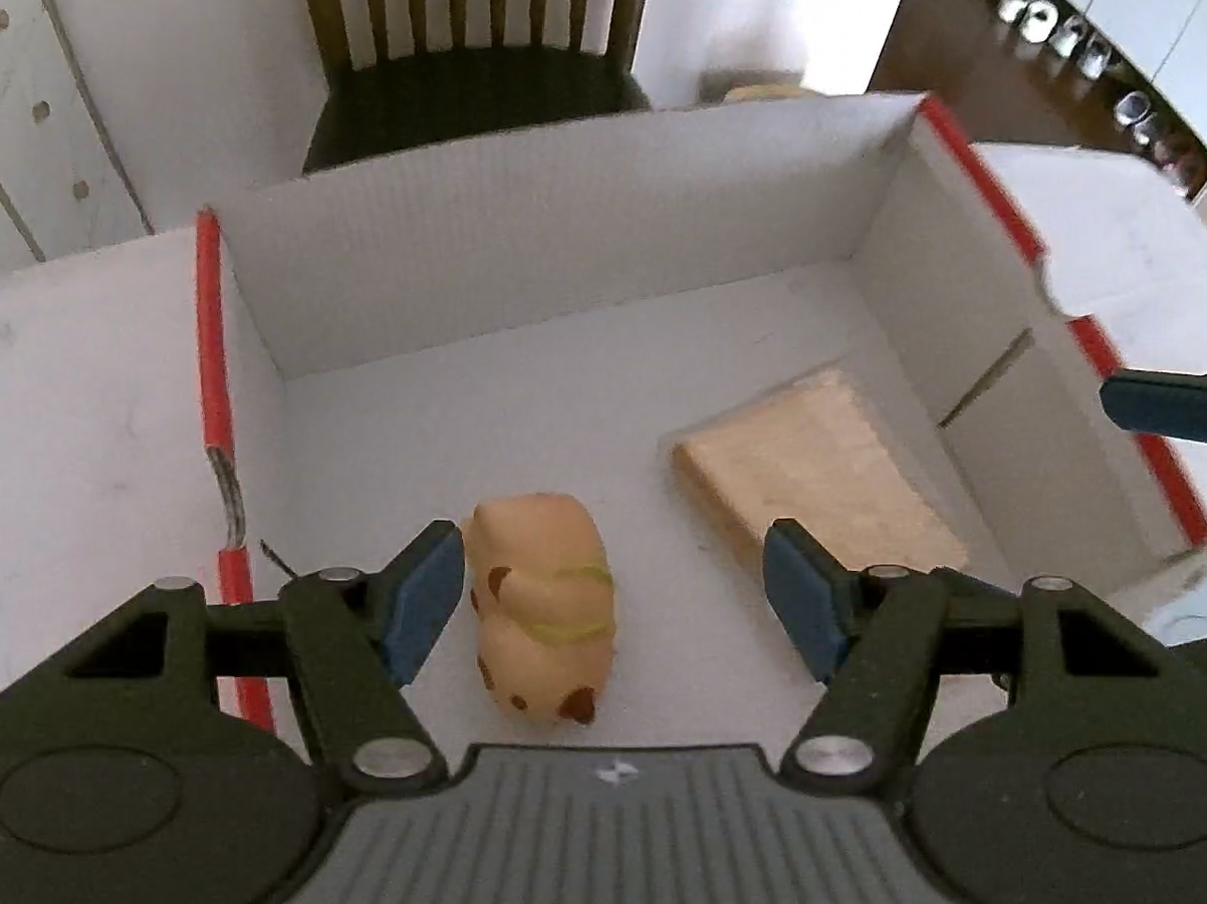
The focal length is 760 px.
Find the true width of the orange toy animal.
Options: 65 mm | 42 mm | 103 mm | 27 mm
Answer:
42 mm
